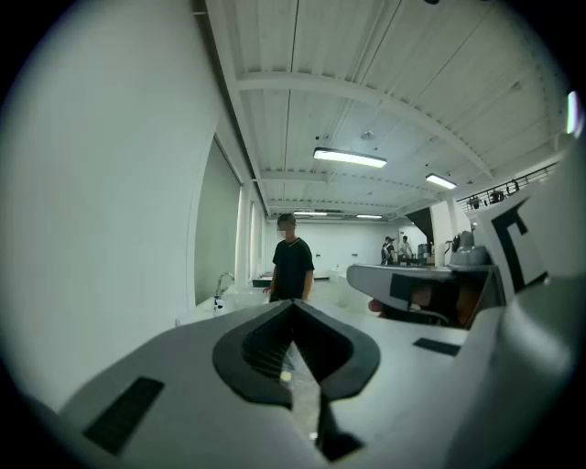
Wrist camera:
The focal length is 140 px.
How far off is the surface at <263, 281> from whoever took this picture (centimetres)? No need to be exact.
About 262 cm from the camera.
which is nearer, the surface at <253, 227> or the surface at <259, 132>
The surface at <259, 132> is nearer the lens.
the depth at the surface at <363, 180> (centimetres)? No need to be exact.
Its depth is about 278 cm.
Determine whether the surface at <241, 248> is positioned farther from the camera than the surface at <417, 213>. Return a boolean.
False
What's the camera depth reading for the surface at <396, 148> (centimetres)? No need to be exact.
The surface at <396, 148> sits about 175 cm away.
